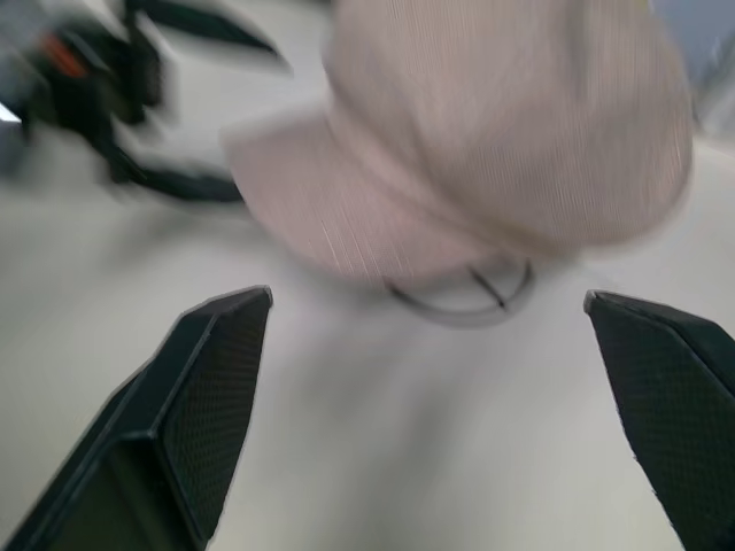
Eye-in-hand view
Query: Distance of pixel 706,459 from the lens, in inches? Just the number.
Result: 2.5
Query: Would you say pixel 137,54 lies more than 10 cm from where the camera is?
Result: yes
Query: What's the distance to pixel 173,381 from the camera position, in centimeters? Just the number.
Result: 6.1
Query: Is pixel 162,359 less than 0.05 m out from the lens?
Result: no
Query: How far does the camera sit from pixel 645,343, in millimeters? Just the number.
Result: 80
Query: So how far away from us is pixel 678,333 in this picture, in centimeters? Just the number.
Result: 7.1
